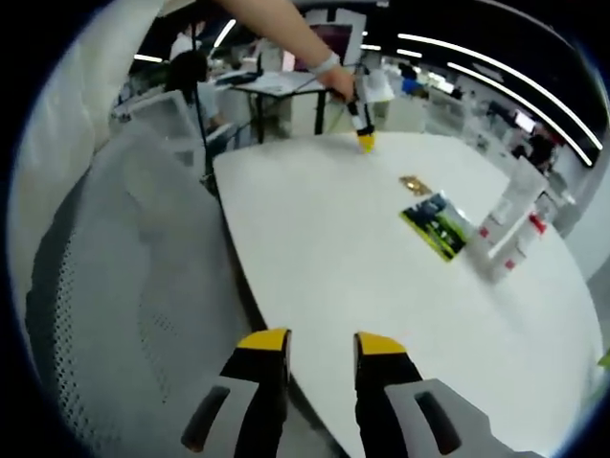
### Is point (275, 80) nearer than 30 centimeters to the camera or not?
nope

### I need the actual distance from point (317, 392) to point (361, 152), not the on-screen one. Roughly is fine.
The segment joining point (317, 392) and point (361, 152) has a length of 48 centimeters.

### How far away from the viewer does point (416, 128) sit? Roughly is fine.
From the viewpoint of this photo, point (416, 128) is 209 centimeters away.

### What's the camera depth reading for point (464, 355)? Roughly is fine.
From the lens, point (464, 355) is about 15 centimeters away.

